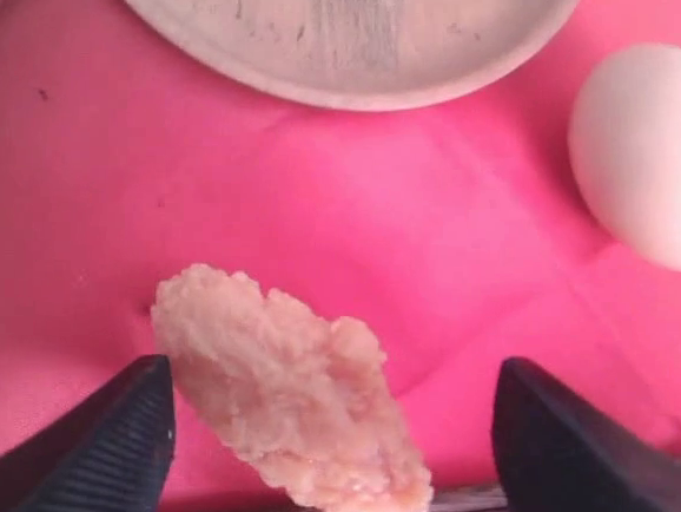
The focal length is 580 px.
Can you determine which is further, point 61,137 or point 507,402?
point 61,137

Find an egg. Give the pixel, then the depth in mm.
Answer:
(647,153), 134 mm

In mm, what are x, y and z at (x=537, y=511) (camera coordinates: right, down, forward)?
(33, 43, 101)

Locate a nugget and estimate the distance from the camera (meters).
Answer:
[289,402], 0.110 meters

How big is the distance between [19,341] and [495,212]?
4.78 inches

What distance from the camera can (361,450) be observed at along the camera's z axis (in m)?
0.111

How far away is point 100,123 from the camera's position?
14.6 cm

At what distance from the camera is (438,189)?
0.156 m

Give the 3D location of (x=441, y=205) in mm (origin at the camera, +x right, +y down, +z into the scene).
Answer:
(27, -13, 155)

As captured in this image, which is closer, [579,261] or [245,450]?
[245,450]

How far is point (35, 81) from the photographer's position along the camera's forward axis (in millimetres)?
145

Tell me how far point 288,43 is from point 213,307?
2.93 inches

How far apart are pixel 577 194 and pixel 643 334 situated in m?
0.041

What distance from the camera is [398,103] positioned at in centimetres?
14.2

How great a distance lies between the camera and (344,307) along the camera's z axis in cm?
14.6

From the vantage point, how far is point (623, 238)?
147 millimetres

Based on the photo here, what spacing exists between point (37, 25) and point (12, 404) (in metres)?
0.093

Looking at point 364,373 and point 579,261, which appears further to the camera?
point 579,261

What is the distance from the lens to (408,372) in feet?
0.477
